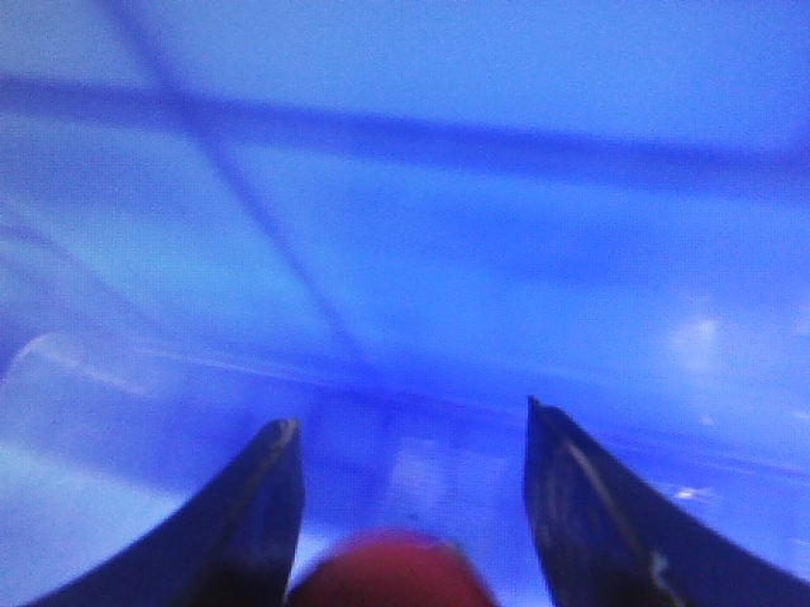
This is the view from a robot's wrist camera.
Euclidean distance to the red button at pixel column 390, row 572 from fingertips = 2.0 cm.
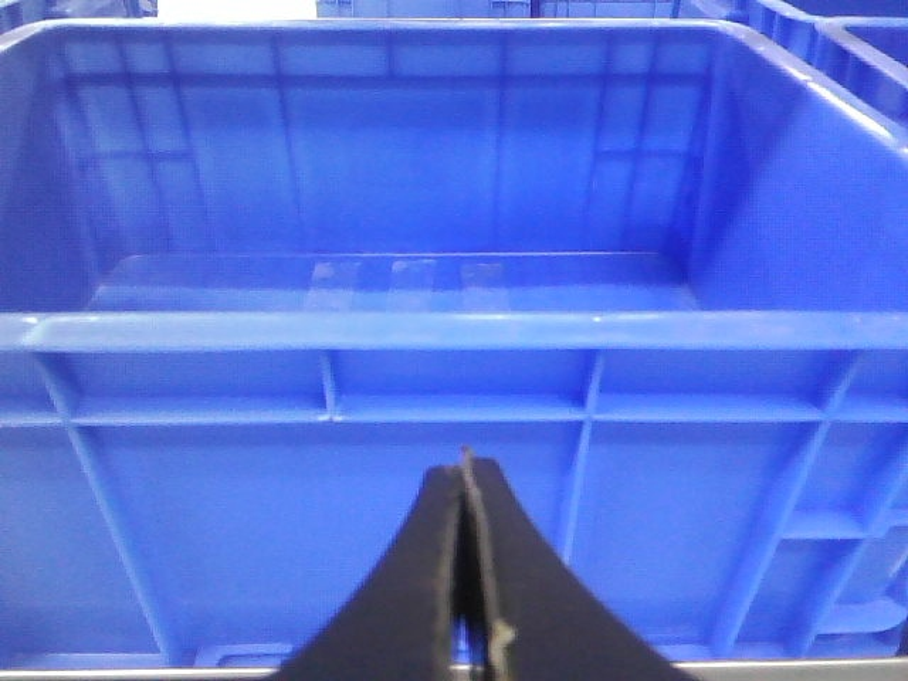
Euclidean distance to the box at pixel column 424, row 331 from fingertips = 6.0 cm.
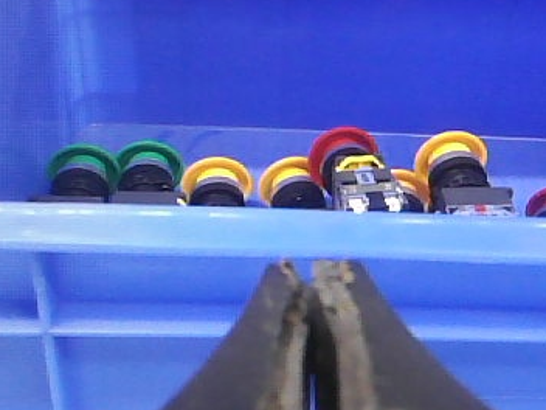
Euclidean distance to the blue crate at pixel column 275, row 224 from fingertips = 5.1 cm.
